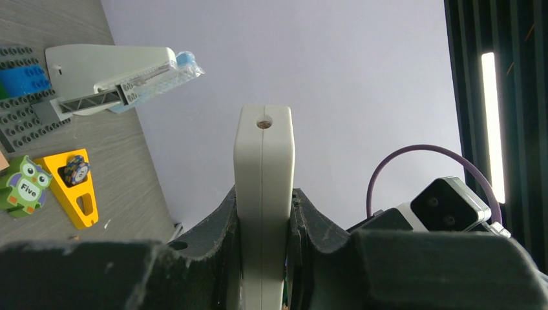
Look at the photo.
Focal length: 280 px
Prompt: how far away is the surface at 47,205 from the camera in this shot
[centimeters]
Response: Roughly 40cm.

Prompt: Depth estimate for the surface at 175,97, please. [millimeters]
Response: Roughly 800mm.

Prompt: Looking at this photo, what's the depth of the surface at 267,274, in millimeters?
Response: Roughly 115mm.

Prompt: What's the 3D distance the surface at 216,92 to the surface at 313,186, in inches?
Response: Roughly 16in.

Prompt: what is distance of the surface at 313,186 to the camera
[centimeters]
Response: Roughly 88cm.

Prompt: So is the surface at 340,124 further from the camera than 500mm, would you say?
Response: Yes.

